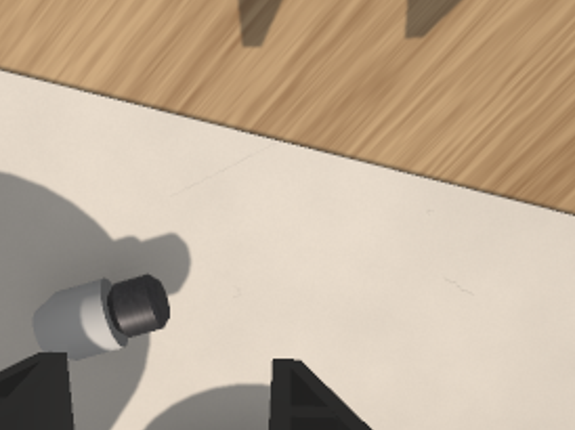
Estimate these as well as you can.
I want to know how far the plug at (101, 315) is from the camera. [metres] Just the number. 0.164
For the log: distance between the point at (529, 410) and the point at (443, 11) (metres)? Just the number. 0.128
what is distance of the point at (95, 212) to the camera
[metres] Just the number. 0.176
